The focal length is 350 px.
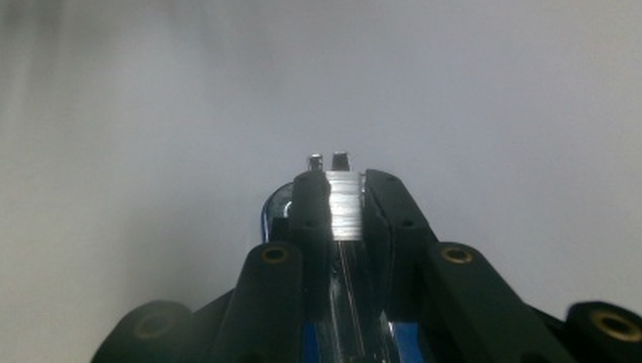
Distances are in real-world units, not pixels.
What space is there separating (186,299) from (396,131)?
0.124 m

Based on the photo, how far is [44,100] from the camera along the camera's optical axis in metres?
0.190

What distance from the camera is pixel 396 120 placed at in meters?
0.183

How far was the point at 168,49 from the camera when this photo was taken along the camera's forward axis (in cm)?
20.9

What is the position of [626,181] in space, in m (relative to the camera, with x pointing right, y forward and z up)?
(0.141, 0.165, 0.000)

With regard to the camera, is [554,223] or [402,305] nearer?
[402,305]

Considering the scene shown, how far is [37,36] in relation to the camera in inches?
8.47

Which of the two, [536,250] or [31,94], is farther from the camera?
[31,94]

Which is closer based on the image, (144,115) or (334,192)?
(334,192)

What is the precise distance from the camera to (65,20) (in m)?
0.222

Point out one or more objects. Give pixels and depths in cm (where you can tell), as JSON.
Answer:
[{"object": "stapler", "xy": [275, 210]}, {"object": "silvery ridged staple strip", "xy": [344, 205], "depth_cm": 9.5}]

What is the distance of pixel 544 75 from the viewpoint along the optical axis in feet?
0.646

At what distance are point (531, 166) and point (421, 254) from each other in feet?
0.417

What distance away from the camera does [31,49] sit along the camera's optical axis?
8.24 inches

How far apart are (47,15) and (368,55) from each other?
0.699 ft

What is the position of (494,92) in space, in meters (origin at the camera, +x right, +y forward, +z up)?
(0.094, 0.191, 0.048)

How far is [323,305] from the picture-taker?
77mm

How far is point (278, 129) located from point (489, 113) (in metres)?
0.110
